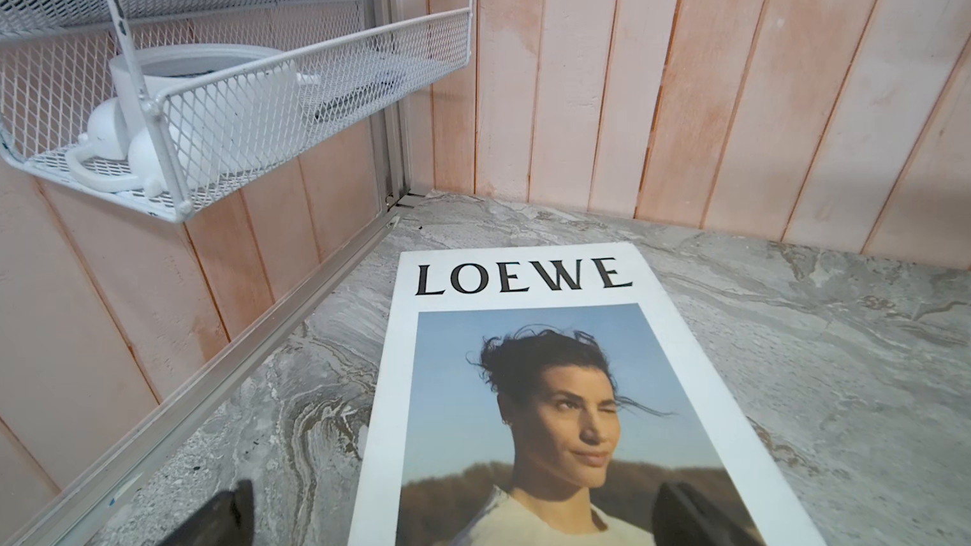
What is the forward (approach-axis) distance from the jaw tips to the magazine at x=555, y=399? about 9.3 centimeters
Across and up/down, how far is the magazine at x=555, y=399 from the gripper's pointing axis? 4.9 centimeters to the right / 6.2 centimeters down
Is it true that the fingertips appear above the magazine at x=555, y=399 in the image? no
